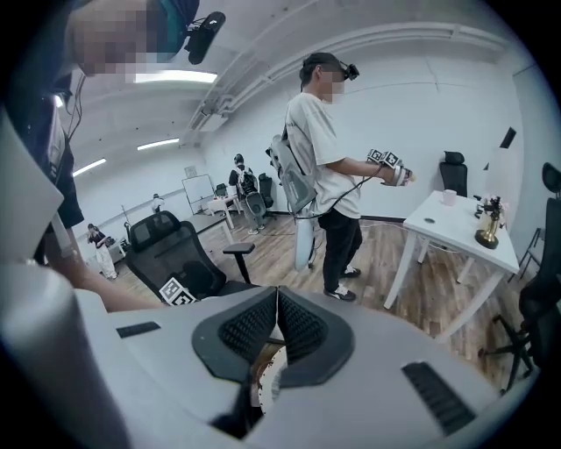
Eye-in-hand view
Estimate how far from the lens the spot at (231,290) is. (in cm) 82.0 centimeters.
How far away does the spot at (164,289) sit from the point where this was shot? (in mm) 300 millimeters.
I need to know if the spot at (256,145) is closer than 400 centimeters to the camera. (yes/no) Yes.
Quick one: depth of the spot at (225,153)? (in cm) 374.7 centimeters.
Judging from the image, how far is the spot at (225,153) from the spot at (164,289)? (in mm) 4391 millimeters.
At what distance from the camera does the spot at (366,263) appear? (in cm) 129.1 centimeters.
